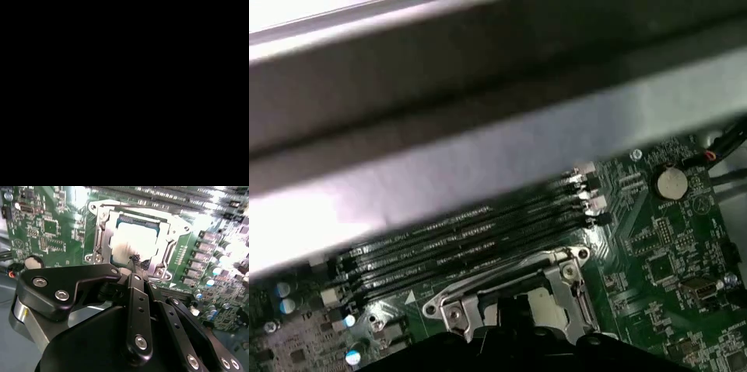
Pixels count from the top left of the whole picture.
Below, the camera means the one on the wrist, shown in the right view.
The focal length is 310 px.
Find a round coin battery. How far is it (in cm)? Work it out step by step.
Location: (673, 183)
Opposite edges: (663, 197), (680, 169)
Span in the image = sqrt((680 - 663)**2 + (197 - 169)**2) = 33 px
True span ~ 2.0 cm
Depth = focal length * true span / span in the image = 310 * 2.0 / 33 = 18.8 cm
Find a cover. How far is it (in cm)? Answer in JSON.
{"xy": [505, 281], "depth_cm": 17.6}
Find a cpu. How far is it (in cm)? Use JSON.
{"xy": [548, 307], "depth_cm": 17.4}
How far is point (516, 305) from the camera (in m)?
0.138
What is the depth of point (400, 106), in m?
0.029
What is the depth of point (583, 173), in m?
0.170
